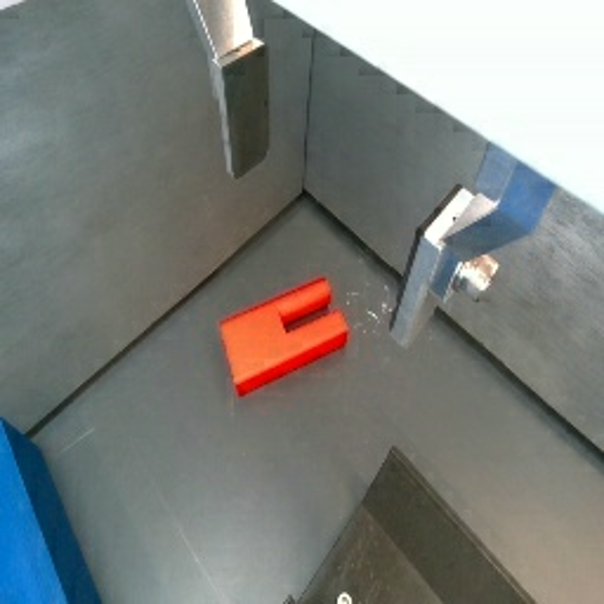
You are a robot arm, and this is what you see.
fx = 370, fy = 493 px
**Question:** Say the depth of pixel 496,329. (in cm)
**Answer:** Around 31.0 centimeters

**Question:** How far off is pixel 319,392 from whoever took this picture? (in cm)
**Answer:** Around 30.9 centimeters

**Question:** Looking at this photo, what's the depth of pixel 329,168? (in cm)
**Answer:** Around 39.2 centimeters

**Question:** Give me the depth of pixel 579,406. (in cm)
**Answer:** Around 28.2 centimeters

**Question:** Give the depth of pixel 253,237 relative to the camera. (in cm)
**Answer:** Around 38.7 centimeters

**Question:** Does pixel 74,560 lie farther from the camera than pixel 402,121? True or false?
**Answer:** False

